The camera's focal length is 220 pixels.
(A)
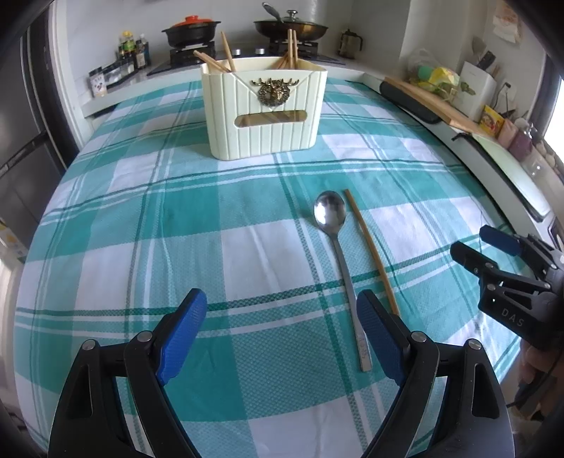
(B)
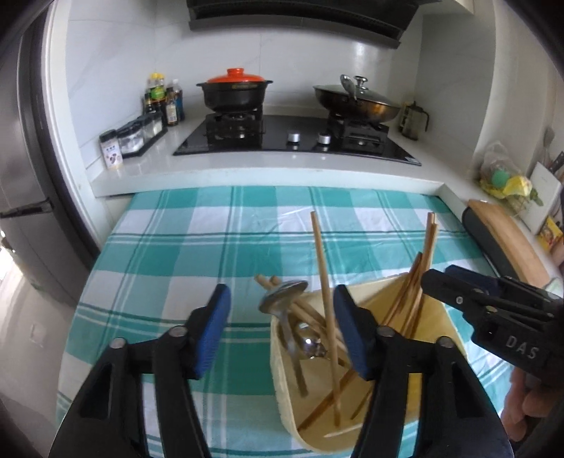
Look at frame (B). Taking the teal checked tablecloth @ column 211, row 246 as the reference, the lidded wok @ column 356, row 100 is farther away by 16 cm.
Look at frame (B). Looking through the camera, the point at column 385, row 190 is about 53 cm away.
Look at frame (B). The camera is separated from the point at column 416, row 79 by 74 cm.
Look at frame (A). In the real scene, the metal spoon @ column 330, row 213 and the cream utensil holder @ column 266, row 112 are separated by 15 cm, point to point.
